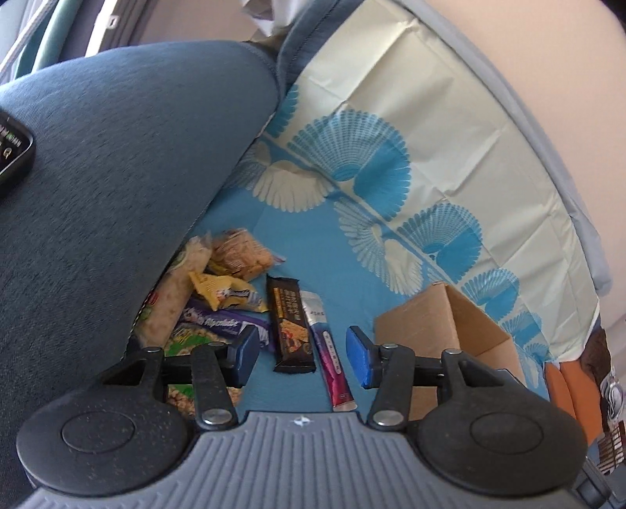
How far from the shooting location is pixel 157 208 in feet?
0.508

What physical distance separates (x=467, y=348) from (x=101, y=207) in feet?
1.979

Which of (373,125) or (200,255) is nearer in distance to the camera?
(200,255)

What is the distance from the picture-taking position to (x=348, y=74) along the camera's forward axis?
1.459 ft

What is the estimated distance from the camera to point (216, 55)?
0.294 metres

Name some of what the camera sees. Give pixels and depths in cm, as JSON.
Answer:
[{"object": "cardboard box", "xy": [438, 325], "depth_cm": 33.5}]

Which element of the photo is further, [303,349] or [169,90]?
[303,349]

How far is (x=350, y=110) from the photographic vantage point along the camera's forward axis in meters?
0.472

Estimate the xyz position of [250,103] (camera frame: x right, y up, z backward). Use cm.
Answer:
(-6.8, 20.0, -32.5)

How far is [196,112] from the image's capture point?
203 millimetres

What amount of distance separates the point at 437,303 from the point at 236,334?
256 mm

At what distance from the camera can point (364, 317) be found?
0.440m

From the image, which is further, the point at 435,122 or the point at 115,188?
the point at 435,122

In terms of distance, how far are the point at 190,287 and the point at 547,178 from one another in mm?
861

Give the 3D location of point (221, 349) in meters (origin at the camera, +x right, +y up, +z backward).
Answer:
(-0.031, -0.032, -0.102)

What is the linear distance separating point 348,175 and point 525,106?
0.563 meters

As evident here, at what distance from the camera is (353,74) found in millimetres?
443

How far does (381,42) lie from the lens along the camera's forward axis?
1.359ft
